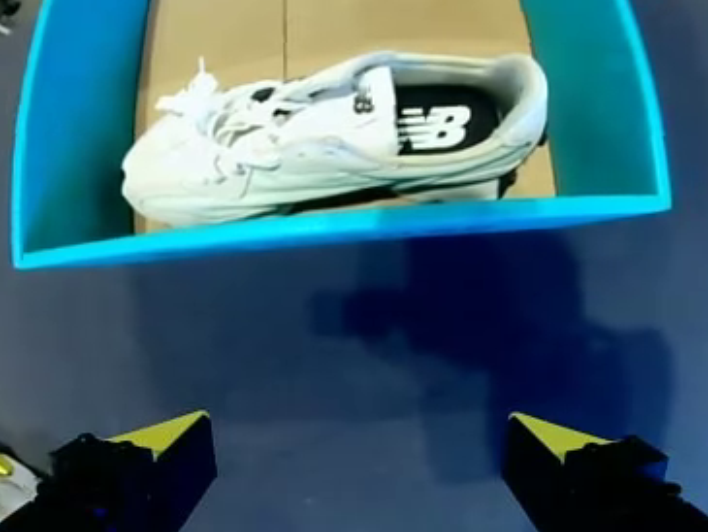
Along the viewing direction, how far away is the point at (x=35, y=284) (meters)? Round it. Roughly 0.34 meters from the viewpoint.
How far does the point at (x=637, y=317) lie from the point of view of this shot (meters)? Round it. Depth: 0.29 meters.
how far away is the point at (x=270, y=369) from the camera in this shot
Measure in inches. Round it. It's 13 inches away.
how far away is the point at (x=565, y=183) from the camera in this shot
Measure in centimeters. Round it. Close to 28 centimeters.
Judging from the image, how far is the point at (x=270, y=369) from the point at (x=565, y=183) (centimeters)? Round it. Around 28 centimeters.
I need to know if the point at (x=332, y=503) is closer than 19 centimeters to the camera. No.
